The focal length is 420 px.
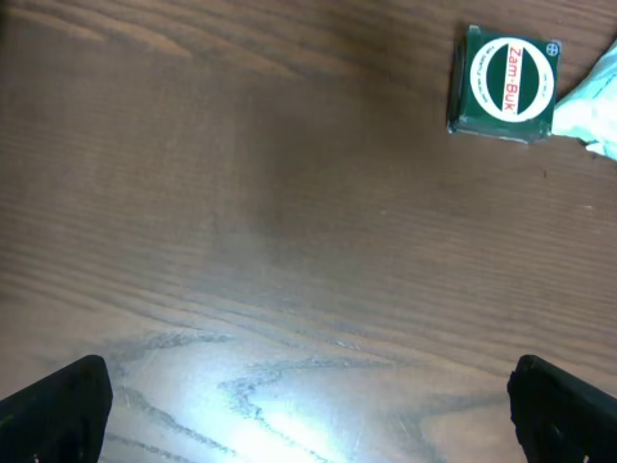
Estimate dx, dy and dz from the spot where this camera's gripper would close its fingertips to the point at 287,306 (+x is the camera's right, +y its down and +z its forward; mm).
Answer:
(-13, 16, 183)

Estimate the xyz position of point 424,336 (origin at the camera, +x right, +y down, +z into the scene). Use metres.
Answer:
(0.078, 0.070, 0.279)

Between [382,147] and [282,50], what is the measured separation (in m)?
0.097

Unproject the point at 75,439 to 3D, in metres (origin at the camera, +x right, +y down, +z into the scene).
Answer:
(-0.049, 0.043, 0.086)

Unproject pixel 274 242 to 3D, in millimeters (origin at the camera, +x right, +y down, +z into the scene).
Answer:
(-23, 7, 281)

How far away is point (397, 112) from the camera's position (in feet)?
0.949

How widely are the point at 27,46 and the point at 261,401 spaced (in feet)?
0.956

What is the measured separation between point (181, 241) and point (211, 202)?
1.28 inches

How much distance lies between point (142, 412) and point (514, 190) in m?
0.291

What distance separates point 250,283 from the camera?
0.278 meters

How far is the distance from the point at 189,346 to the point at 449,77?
0.839 ft

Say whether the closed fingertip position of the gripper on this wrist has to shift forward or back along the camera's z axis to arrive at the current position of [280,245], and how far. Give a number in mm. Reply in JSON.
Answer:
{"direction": "forward", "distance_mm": 186}

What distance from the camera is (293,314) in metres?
0.278

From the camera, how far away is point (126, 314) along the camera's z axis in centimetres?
27.5

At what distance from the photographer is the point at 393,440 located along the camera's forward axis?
273 millimetres

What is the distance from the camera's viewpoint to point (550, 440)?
0.251ft

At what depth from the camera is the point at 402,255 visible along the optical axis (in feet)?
0.926

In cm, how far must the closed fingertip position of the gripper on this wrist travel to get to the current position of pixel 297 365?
18.8

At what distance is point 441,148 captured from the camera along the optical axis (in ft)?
0.945

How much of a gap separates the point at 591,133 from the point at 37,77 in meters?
0.376

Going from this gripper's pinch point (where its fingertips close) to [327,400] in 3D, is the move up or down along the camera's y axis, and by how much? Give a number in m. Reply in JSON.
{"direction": "down", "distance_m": 0.077}

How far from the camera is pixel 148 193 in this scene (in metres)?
0.281
